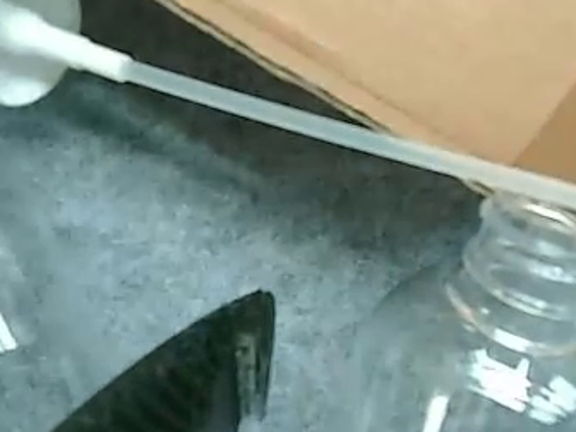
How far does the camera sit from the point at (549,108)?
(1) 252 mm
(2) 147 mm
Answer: 2
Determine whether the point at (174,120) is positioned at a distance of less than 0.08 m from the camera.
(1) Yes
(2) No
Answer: 2
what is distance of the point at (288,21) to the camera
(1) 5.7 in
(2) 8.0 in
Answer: 1
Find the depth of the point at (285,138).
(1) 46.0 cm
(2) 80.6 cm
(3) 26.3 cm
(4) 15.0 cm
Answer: 4
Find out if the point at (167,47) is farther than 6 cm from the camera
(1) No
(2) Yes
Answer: 2
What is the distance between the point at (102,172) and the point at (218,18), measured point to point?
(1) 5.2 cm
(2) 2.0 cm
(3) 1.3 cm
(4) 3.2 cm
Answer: 1
